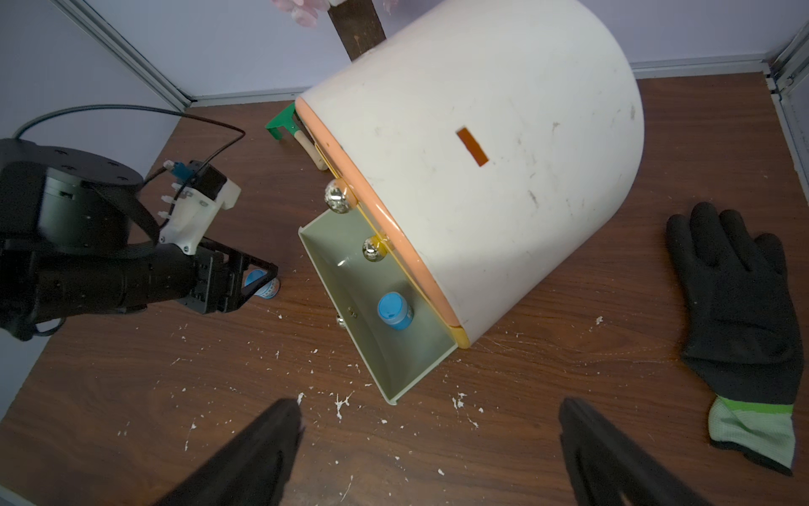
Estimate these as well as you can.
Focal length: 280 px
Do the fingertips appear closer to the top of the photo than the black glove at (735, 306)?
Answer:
No.
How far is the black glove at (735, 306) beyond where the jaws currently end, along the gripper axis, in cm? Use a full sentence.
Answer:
The forward distance from the fingertips along the tool axis to the black glove at (735, 306) is 17.8 centimeters.
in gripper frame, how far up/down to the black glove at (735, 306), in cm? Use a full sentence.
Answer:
The gripper's vertical error to the black glove at (735, 306), expressed in its own frame, is 8.6 centimeters down.
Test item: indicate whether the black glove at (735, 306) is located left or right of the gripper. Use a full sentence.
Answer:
In the photo, the black glove at (735, 306) is found to the right of the gripper.
